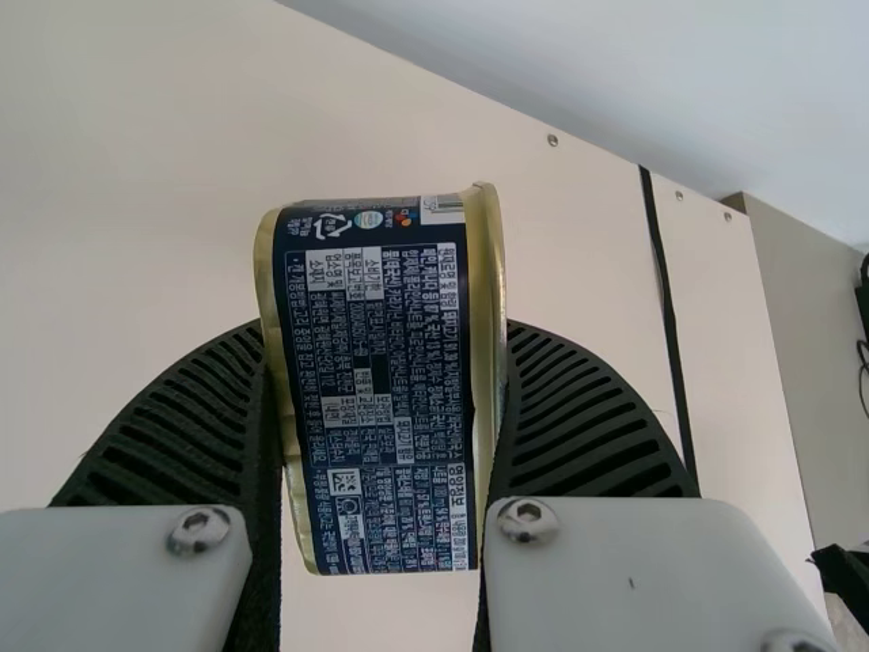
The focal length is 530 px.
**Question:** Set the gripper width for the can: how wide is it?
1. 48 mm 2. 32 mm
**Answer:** 1.

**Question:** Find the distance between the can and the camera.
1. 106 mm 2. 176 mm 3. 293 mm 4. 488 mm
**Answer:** 1.

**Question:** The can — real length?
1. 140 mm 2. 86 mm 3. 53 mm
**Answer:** 2.

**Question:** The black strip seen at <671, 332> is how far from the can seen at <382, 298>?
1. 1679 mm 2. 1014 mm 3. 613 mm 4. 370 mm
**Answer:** 3.

